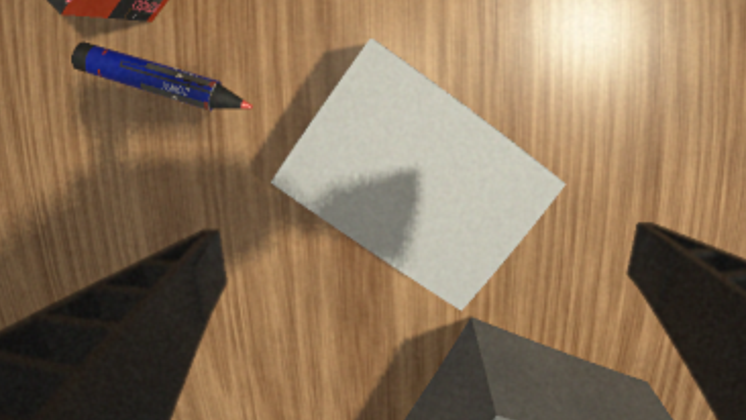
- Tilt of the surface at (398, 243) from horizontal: 0 degrees
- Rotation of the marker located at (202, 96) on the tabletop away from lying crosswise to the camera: 17 degrees
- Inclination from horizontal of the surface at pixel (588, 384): 90 degrees
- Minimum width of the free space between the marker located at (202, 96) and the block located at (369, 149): 3 centimetres
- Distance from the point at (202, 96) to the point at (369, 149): 9 centimetres
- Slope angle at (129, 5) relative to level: 90 degrees
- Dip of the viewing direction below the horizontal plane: 72 degrees
